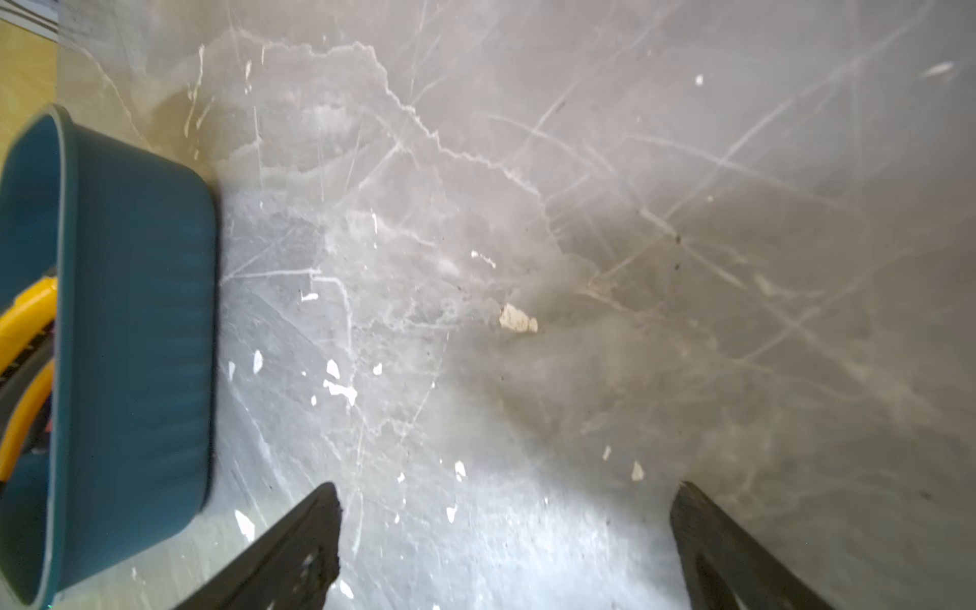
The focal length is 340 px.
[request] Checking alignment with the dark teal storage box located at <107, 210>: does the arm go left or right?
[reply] Going by the photo, left.
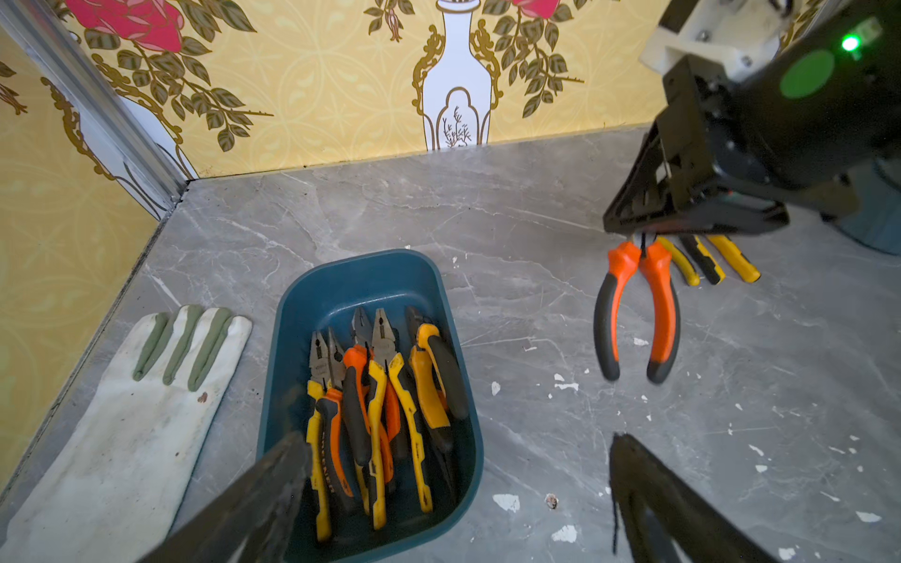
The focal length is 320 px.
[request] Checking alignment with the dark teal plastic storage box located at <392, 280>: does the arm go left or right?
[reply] Going by the photo, left.
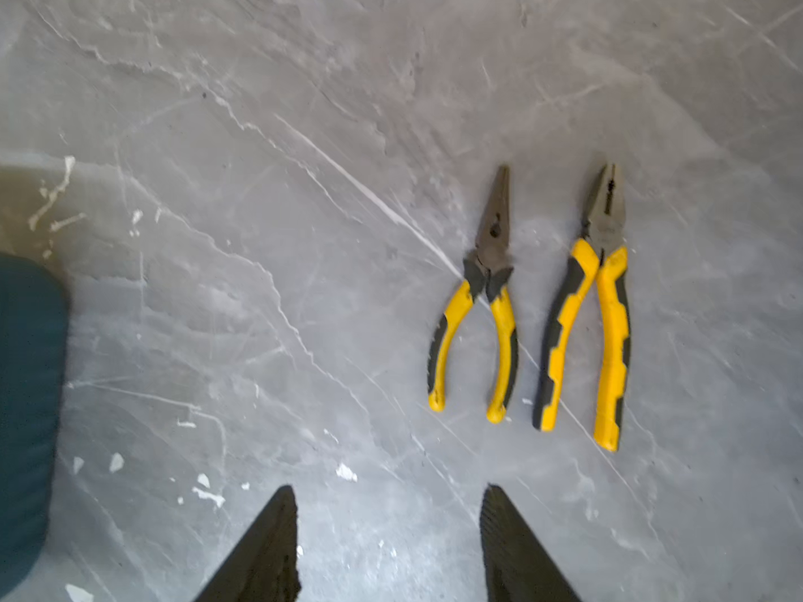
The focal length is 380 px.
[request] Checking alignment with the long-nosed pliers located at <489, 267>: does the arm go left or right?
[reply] Going by the photo, right.
